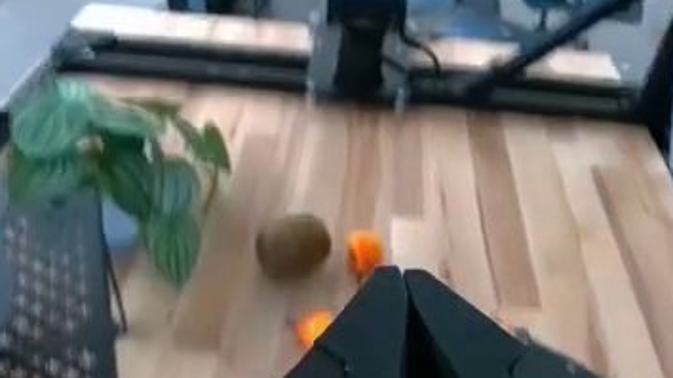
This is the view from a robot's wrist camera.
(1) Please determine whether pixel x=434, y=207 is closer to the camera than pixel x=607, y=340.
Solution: No.
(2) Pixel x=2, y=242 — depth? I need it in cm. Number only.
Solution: 26.4
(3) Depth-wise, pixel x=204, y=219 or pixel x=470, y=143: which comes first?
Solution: pixel x=204, y=219
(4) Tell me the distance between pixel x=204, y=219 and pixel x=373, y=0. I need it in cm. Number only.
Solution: 30.4
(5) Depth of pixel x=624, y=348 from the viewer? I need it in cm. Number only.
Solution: 49.9
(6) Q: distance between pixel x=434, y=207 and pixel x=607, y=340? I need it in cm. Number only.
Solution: 20.2
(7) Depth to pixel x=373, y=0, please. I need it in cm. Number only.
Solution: 68.3
